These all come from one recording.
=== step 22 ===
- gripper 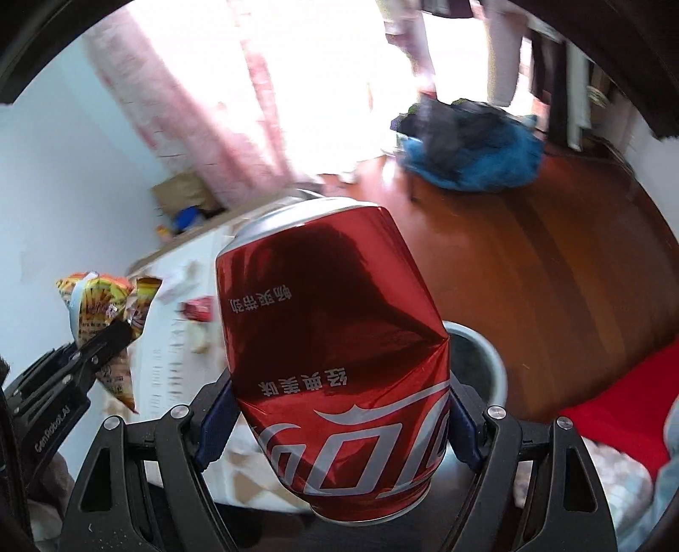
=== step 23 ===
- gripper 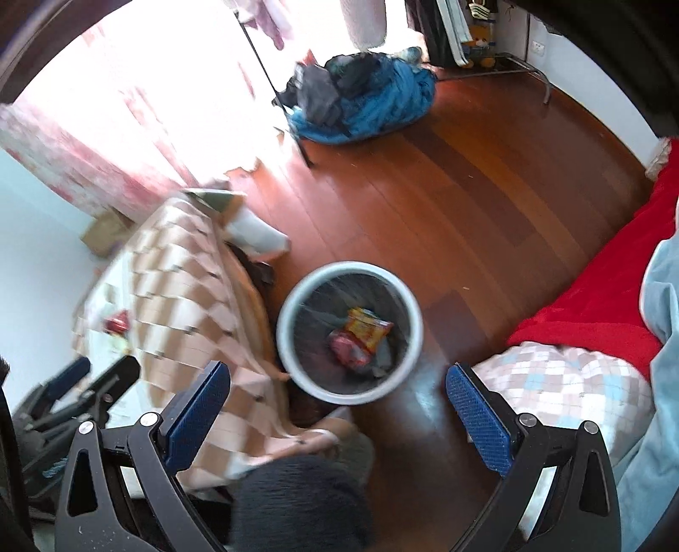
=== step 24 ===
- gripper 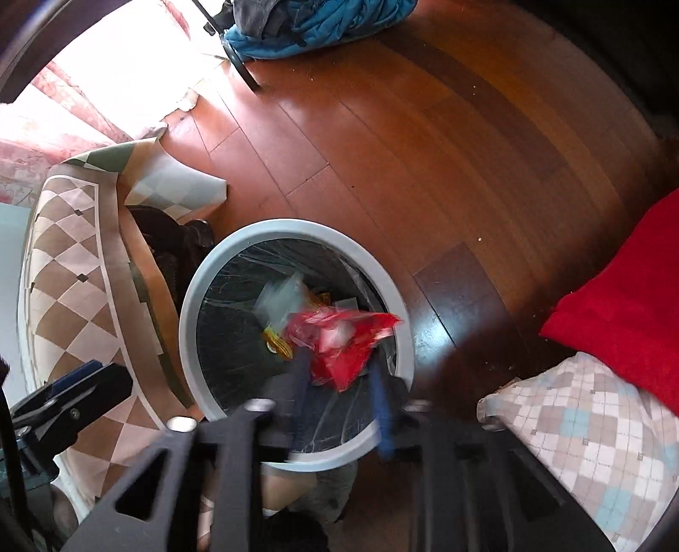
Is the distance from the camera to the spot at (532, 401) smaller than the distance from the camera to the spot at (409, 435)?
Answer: No.
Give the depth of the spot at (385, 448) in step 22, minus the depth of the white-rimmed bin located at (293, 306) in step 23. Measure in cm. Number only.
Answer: -41.5
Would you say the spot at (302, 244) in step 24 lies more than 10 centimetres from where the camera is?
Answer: Yes.
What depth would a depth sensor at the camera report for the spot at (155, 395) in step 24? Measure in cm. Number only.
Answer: 23.3
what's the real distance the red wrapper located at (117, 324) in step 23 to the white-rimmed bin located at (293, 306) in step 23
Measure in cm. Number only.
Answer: 35.6
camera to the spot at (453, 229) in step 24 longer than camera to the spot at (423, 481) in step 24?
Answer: Yes.
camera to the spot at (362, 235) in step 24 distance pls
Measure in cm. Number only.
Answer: 49.3
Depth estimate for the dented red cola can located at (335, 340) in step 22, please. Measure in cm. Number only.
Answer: 7.9
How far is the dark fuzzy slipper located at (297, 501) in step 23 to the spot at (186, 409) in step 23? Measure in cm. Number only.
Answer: 21.1
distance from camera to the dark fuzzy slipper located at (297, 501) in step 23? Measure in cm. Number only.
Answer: 19.6
